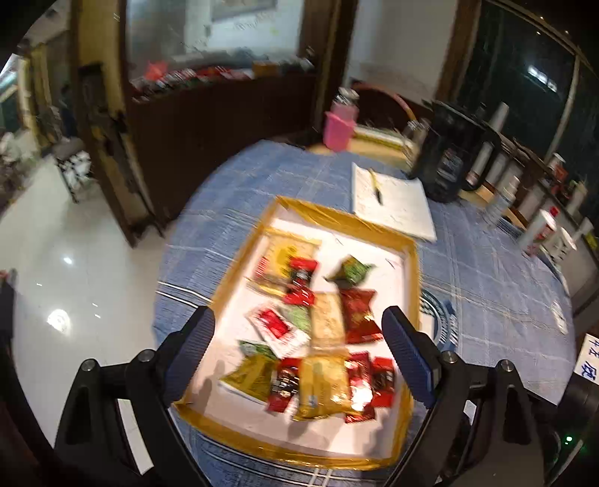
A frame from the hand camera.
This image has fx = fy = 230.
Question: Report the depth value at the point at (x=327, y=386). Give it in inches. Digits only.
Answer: 7.5

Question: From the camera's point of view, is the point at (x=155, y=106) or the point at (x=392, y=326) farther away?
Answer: point at (x=155, y=106)

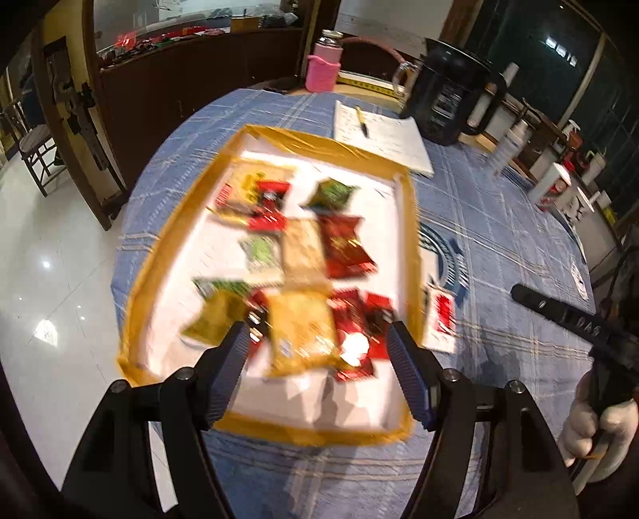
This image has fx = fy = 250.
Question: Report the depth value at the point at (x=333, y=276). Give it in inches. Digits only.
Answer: 8.9

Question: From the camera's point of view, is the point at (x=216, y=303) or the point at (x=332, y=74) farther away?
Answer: point at (x=332, y=74)

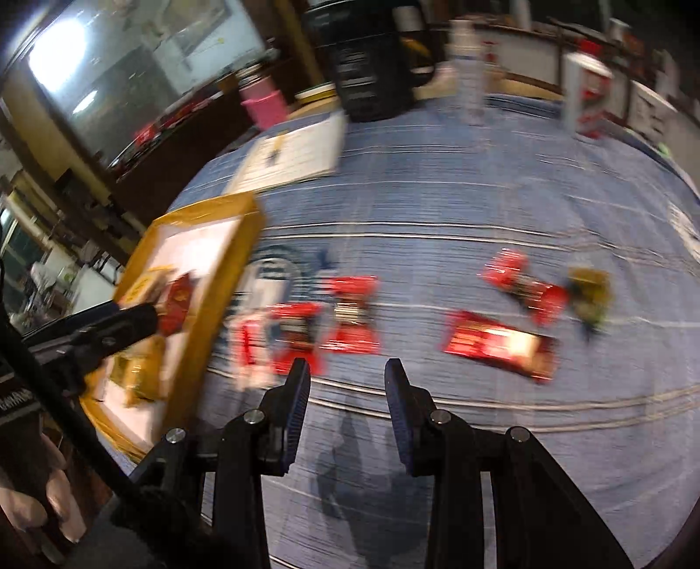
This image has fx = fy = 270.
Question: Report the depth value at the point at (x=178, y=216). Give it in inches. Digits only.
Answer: 13.4

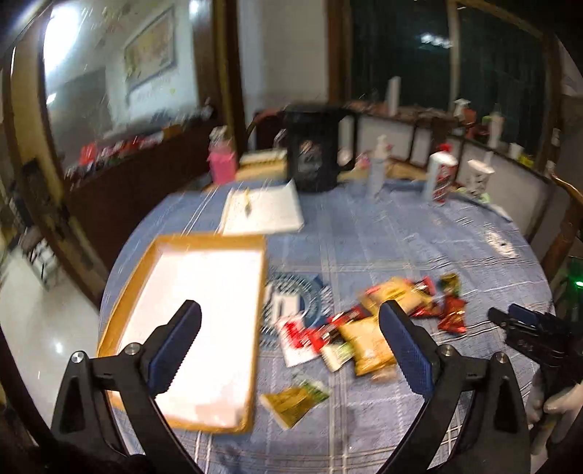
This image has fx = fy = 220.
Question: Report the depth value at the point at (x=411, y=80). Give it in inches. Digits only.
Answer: 42.5

